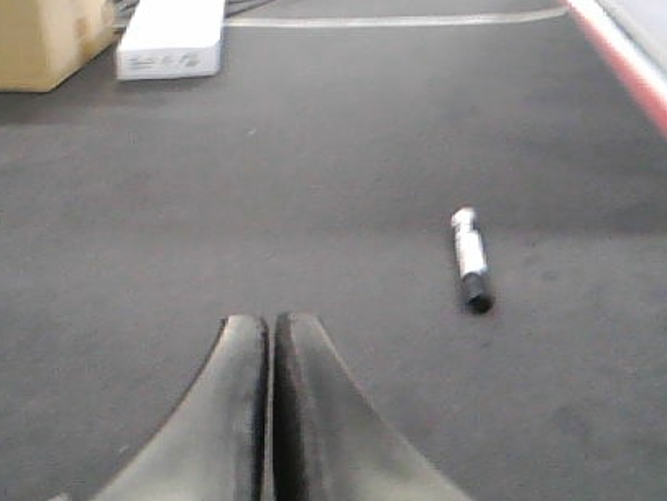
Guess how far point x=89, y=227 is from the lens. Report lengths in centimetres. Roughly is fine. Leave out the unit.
74

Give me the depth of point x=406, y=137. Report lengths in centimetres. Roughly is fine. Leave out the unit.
92

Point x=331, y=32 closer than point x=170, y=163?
No

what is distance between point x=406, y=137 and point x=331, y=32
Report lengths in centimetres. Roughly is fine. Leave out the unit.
46

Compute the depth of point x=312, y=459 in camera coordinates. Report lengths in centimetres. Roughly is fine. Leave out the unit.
8

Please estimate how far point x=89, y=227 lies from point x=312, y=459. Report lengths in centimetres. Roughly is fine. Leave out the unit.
70

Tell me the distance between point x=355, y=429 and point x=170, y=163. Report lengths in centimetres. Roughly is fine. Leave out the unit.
81

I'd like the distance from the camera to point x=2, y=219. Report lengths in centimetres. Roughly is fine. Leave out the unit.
76

